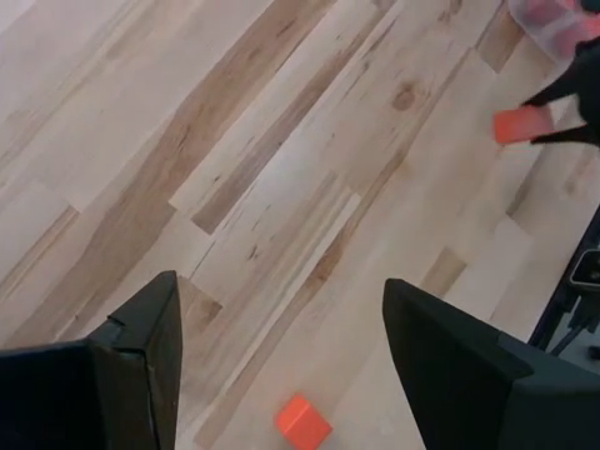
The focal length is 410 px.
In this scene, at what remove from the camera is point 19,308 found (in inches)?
11.04

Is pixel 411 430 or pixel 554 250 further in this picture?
pixel 554 250

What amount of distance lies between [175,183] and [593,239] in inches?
17.25

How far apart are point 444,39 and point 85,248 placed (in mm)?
391

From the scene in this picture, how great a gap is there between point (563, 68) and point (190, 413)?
1.701 feet

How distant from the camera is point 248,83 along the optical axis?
35.1 centimetres

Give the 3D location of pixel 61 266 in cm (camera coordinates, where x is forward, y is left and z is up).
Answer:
(29.2, 17.9, -3.1)

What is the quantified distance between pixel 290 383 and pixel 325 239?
12.5 centimetres

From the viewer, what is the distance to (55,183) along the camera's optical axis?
0.296 metres

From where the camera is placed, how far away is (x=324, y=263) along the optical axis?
356 mm

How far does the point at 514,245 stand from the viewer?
420 millimetres

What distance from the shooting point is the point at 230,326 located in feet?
1.071

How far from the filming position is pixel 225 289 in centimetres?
32.8

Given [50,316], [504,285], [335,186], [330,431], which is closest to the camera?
[50,316]

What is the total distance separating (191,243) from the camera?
32.3 centimetres

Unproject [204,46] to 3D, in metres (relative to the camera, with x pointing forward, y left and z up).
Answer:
(0.342, 0.082, 0.152)

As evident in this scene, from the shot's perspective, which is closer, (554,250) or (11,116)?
(11,116)

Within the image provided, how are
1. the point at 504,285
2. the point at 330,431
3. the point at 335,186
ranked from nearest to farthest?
the point at 330,431 < the point at 335,186 < the point at 504,285

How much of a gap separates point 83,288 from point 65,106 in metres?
0.141

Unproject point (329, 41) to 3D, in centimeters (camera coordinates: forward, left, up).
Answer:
(37.9, -2.7, 17.0)

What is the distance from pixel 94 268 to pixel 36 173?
0.083 m

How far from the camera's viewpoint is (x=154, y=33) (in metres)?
0.329

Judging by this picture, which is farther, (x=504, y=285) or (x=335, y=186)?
(x=504, y=285)
